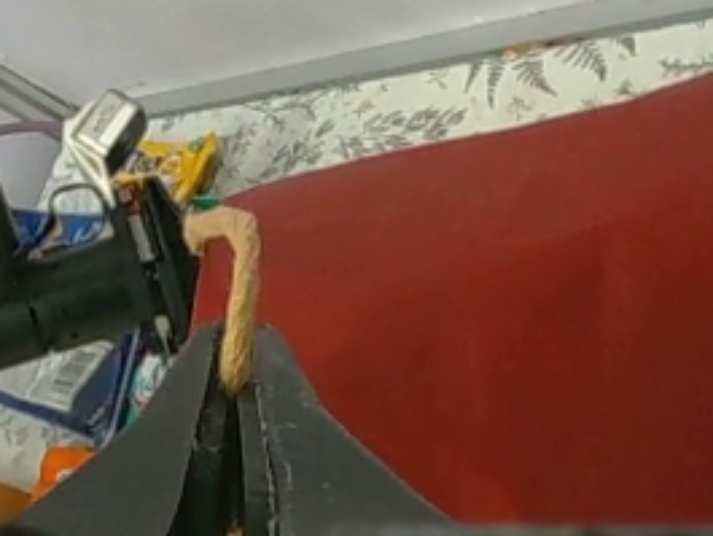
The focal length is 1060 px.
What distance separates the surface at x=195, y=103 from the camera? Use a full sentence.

The depth at the surface at x=195, y=103 is 34.6 inches.

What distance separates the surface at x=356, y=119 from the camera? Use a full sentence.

The depth at the surface at x=356, y=119 is 27.9 inches.

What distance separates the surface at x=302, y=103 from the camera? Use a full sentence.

The depth at the surface at x=302, y=103 is 29.9 inches.

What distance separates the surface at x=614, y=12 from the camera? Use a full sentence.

The depth at the surface at x=614, y=12 is 23.4 inches.

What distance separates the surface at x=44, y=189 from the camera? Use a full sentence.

The depth at the surface at x=44, y=189 is 38.9 inches.

